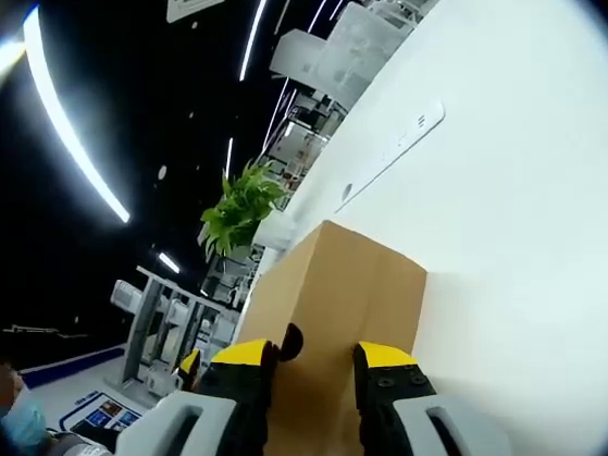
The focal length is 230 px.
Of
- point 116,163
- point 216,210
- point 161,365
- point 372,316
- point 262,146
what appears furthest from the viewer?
point 262,146

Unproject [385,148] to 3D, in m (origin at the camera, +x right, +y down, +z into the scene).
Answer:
(0.135, -0.133, 0.346)

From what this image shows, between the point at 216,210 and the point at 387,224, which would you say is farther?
the point at 216,210

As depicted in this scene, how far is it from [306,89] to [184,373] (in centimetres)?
536.4

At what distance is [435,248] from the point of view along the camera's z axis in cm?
16.2

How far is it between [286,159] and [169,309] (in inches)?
162.19

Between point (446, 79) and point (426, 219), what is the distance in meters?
0.220

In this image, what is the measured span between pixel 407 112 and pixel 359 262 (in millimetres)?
313

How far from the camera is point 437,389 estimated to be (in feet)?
0.313

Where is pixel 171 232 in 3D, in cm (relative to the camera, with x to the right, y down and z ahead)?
(-227.0, 5.1, 344.1)

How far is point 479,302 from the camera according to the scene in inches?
4.02

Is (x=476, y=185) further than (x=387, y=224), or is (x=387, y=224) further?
(x=387, y=224)

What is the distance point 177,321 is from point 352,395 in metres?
2.509

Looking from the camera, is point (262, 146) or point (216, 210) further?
point (262, 146)

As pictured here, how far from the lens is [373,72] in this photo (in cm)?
73.7

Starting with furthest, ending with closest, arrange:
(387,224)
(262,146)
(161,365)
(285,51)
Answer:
(262,146) > (285,51) > (161,365) > (387,224)

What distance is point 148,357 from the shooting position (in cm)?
222.7

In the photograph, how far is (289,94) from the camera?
4591 mm

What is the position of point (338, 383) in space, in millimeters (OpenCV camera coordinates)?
(19, 83, 100)

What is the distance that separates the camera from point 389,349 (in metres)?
0.093

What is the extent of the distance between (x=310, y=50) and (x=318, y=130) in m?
1.920

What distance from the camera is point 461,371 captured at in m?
0.088

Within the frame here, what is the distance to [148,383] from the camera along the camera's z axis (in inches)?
59.70
